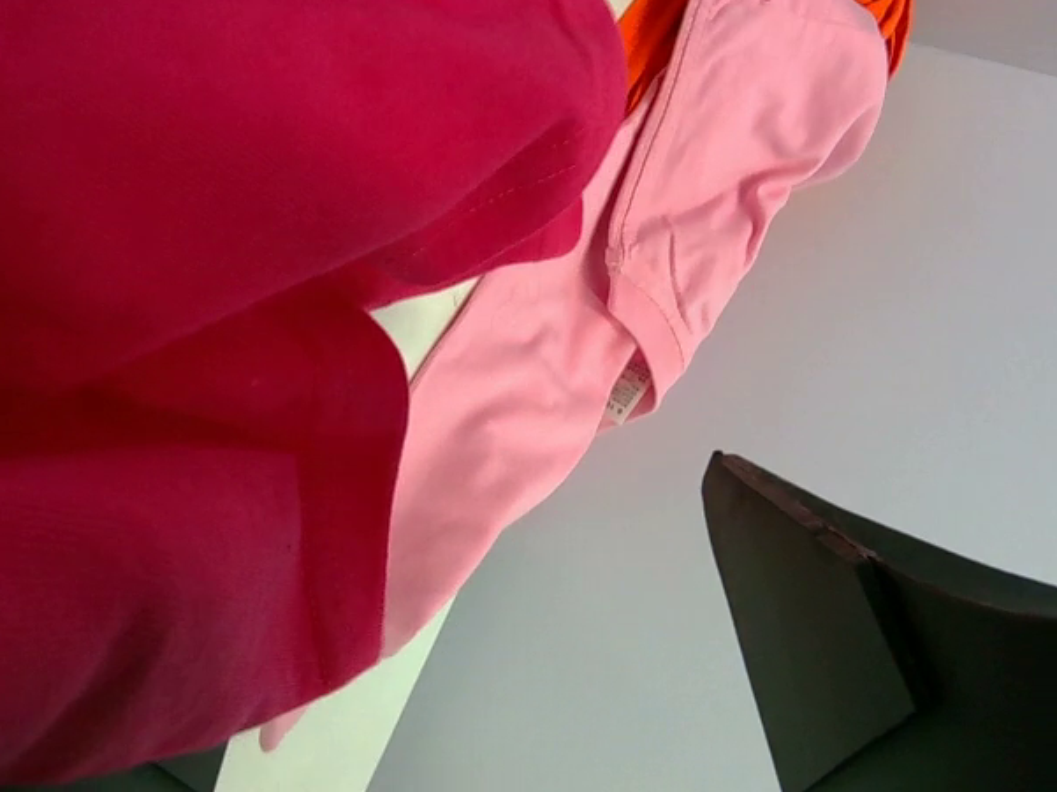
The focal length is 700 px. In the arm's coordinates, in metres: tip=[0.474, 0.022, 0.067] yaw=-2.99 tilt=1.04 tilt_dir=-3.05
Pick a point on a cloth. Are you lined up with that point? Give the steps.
Cloth: at (210, 154)
Going straight down, the gripper lands at: (406, 420)
Offset right in the image: about -0.016 m
Offset up in the image: about 0.077 m
Image right, in the arm's axes = (cos(yaw), sin(yaw)) = (cos(-2.99), sin(-2.99)) = (-0.989, -0.151)
Image up, in the arm's axes = (-sin(yaw), cos(yaw)) = (0.151, -0.989)
Move = offset right * image right + offset up * image up = -0.016 * (-0.989, -0.151) + 0.077 * (0.151, -0.989) = (0.027, -0.074) m
Target = tip + move = (0.474, 0.022) + (0.027, -0.074) = (0.501, -0.052) m
Length of the move = sqrt(0.027^2 + (-0.074)^2) = 0.079 m
Lined up (within 0.02 m)? 0.079 >= 0.02, so no
